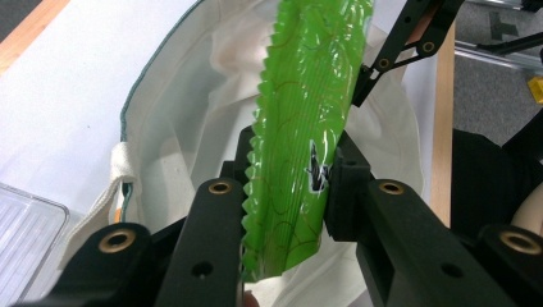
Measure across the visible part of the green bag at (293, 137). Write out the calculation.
Physical size ≈ 2.7 cm
Opposite edges: (252, 128), (336, 147)
Size in pixels = √((336 − 252)² + (147 − 128)²) = 86 px
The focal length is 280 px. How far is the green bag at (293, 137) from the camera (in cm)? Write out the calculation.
Depth = focal length × physical size ÷ size in pixels = 280 × 2.7 ÷ 86 = 8.8 cm
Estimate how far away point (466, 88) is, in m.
1.083
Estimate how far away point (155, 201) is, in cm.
17.3
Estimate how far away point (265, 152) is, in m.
0.079
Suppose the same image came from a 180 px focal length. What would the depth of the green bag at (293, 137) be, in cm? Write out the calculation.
Depth = focal length × physical size ÷ size in pixels = 180 × 2.7 ÷ 86 = 5.7 cm
